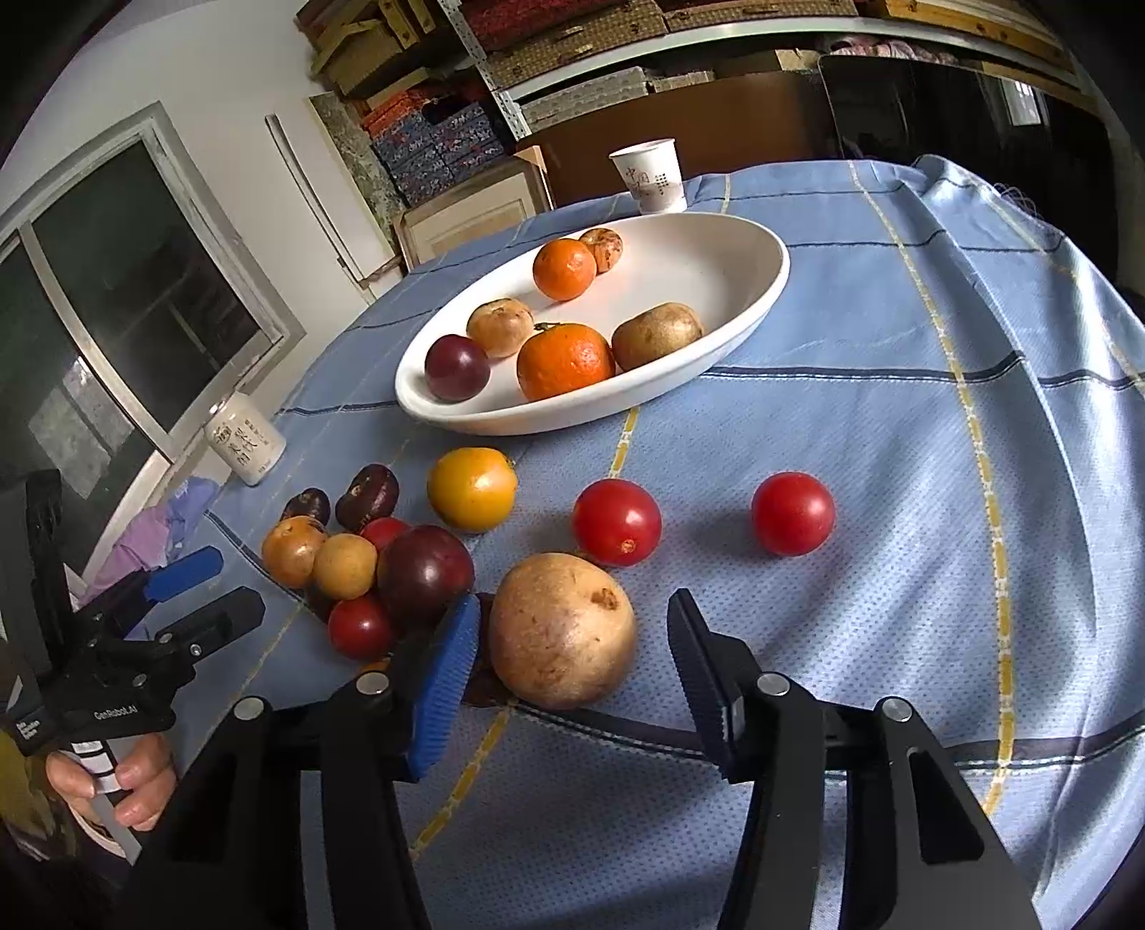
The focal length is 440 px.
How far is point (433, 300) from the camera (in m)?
0.502
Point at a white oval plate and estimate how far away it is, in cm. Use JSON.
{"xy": [725, 266], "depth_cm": 25.6}
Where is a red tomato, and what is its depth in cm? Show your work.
Pixel: (614, 514)
Edges: (572, 522), (661, 522)
Span in pixels = 661 - 572 = 89 px
Actual span ~ 3.0 cm
Distance from the camera = focal length * actual span / span in pixels = 440 * 3.0 / 89 = 14.8 cm
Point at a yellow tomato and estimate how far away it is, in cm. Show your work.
Pixel: (471, 486)
Edges: (426, 488), (514, 491)
Span in pixels = sqrt((514 - 426)**2 + (491 - 488)**2) = 88 px
Actual span ~ 3.8 cm
Distance from the camera = focal length * actual span / span in pixels = 440 * 3.8 / 88 = 19.0 cm
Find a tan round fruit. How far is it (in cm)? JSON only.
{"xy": [562, 621], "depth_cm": 11.0}
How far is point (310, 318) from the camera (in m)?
1.229
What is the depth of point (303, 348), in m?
1.224
